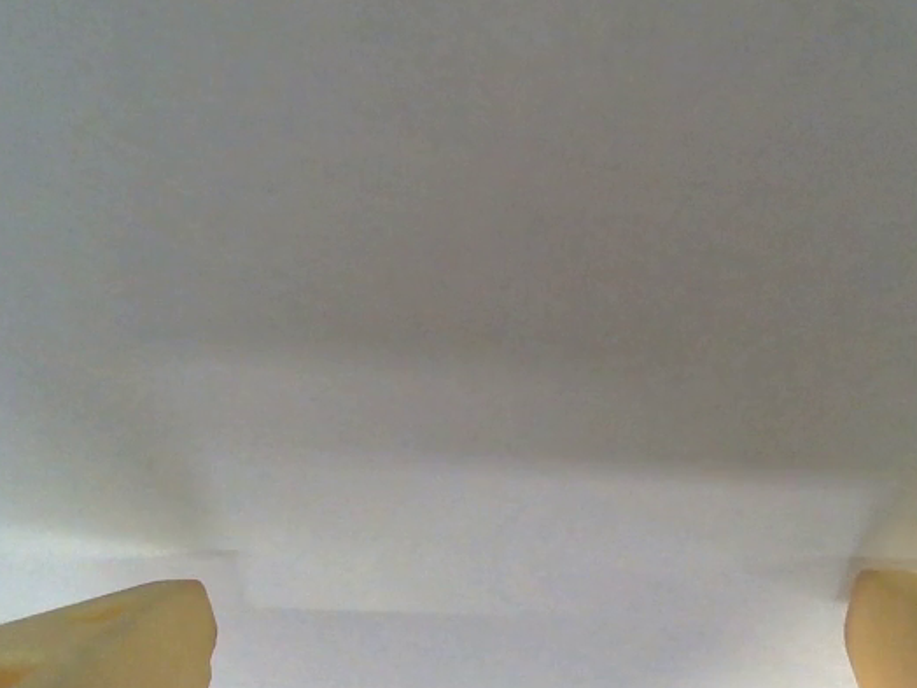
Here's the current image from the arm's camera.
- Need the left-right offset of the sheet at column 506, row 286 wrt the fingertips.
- 0.2 centimeters to the left
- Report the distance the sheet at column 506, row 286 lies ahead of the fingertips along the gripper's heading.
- 0.5 centimeters
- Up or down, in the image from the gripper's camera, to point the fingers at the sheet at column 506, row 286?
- up
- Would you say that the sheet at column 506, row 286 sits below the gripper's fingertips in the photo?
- no
